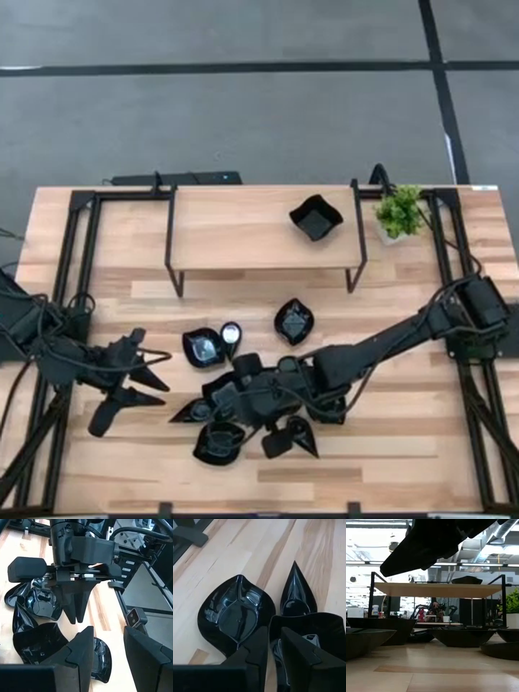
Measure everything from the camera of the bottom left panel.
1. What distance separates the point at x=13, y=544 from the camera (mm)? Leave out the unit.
537
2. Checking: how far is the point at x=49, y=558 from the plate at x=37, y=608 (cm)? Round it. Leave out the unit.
25
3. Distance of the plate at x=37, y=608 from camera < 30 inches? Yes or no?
yes
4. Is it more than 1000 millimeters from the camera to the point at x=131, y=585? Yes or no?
yes
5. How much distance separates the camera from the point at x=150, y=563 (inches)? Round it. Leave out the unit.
110
